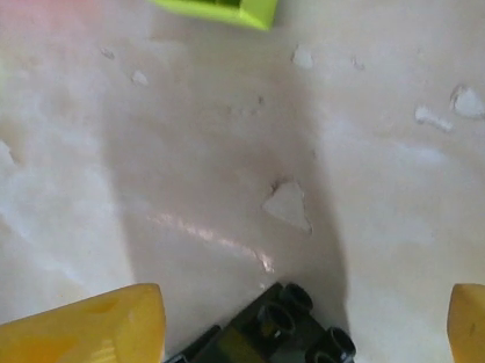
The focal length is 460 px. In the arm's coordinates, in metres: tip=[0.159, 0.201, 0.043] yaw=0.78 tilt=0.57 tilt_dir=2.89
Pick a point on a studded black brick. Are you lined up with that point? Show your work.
Studded black brick: at (269, 356)
Going straight down, the gripper lands at: (346, 265)
Gap right in the image ~ -0.012 m
Gap up in the image ~ -0.015 m
Image right, in the arm's axes = (cos(yaw), sin(yaw)) = (cos(0.78), sin(0.78)) = (0.711, 0.703)
Image up, in the arm's axes = (-sin(yaw), cos(yaw)) = (-0.703, 0.711)
Move = gap right * image right + gap up * image up = -0.012 * (0.711, 0.703) + (-0.015) * (-0.703, 0.711) = (0.002, -0.019) m
New position = tip + move = (0.159, 0.201) + (0.002, -0.019) = (0.161, 0.182) m
Distance to move = sqrt(0.002**2 + (-0.019)**2) = 0.019 m
Lined up (within 0.02 m)? 0.019 < 0.02, so yes
